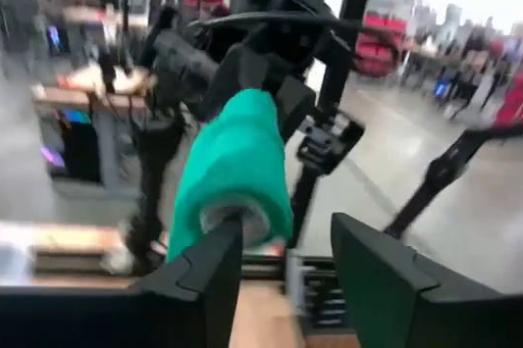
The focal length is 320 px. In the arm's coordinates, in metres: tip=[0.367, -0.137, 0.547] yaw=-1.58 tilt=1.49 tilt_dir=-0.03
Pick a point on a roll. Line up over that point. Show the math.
Roll: at (234, 162)
Where the gripper would land: below the image
Offset right in the image ~ -0.020 m
Offset up in the image ~ 0.029 m
Image right, in the arm's axes = (cos(yaw), sin(yaw)) = (cos(-1.58), sin(-1.58)) = (-0.009, -1.000)
Image up, in the arm's axes = (-sin(yaw), cos(yaw)) = (1.000, -0.009)
Move = offset right * image right + offset up * image up = -0.020 * (-0.009, -1.000) + 0.029 * (1.000, -0.009) = (0.029, 0.020) m
Goal = tip + move = (0.367, -0.137) + (0.029, 0.020) = (0.396, -0.117) m
Distance to move = sqrt(0.029**2 + 0.020**2) = 0.035 m
Already lined up (within 0.02 m)? 0.035 >= 0.02, so no
